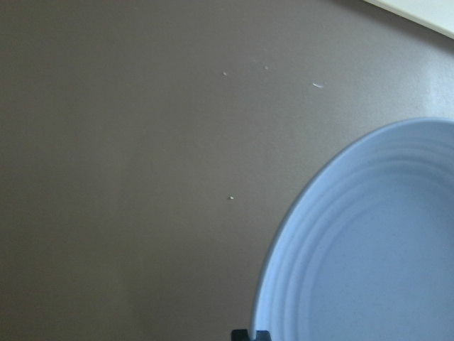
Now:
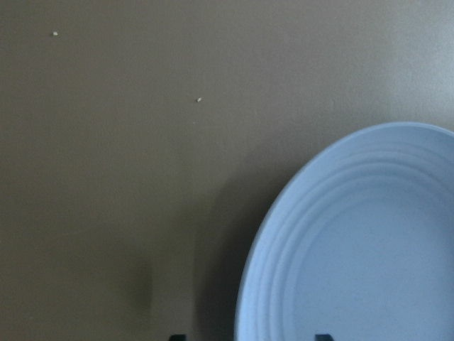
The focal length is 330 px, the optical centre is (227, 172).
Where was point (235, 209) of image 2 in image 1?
hidden
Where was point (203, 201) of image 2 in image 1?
hidden
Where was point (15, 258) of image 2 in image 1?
out of view
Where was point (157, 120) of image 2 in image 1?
hidden
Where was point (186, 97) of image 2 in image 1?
hidden
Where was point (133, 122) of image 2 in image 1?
hidden
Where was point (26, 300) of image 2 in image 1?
out of view
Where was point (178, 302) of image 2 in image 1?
out of view
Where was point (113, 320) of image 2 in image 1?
out of view
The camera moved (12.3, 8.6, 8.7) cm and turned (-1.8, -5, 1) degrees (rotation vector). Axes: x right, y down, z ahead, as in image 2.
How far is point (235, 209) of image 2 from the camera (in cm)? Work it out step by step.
In image 1: hidden, so can't triangulate
Estimated depth ≈ 19.1 cm
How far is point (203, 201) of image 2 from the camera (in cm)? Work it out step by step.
In image 1: hidden, so can't triangulate
Estimated depth ≈ 18.5 cm
